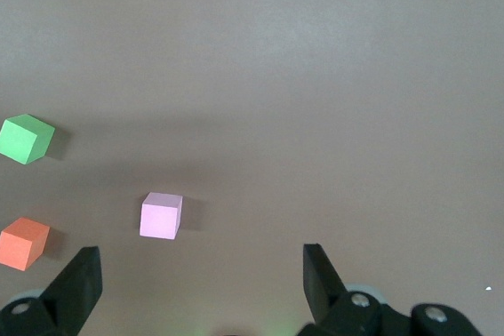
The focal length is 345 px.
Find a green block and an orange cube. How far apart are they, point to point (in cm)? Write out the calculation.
Green block: at (23, 139), depth ≈ 58.9 cm
Orange cube: at (22, 243), depth ≈ 62.4 cm
Difference in the image plane ≈ 19.4 cm
Depth difference = 62.4 - 58.9 = 3.5 cm
Total distance = sqrt(difference in the image plane^2 + depth difference^2) = sqrt(19.4^2 + 3.5^2) = 19.7 cm
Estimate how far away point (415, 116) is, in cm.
60.3
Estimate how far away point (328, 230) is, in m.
0.650
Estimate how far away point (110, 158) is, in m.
0.648
